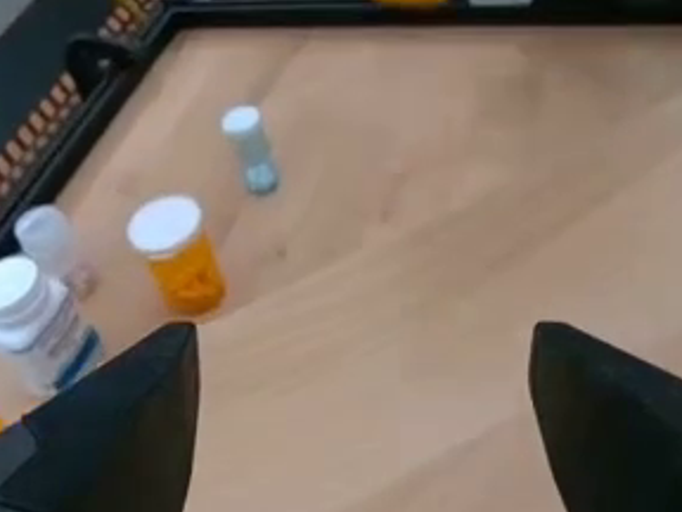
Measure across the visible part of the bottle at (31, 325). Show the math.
Actual size ≈ 4.6 cm
Edge pixels: (5, 351), (67, 293)
Size in pixels = √((67 − 5)² + (351 − 293)²) = 85 px
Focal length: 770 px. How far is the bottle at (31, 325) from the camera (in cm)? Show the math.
Distance from the camera = focal length × actual size / size in pixels = 770 × 4.6 / 85 = 41.7 cm
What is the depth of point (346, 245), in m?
0.498
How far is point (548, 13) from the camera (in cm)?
60.9
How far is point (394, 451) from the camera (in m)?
0.231
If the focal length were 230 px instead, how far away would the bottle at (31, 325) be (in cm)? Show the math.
Distance from the camera = focal length × actual size / size in pixels = 230 × 4.6 / 85 = 12.4 cm
